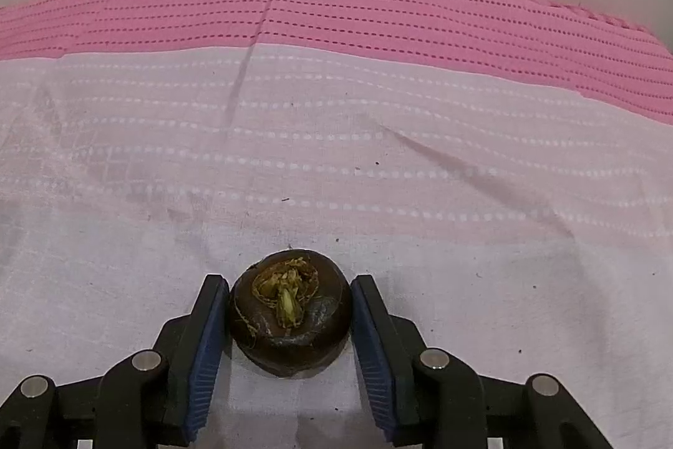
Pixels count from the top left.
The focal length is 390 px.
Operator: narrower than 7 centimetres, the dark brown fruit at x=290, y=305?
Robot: yep
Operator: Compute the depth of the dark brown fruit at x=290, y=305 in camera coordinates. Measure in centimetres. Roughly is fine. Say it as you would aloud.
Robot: ten centimetres
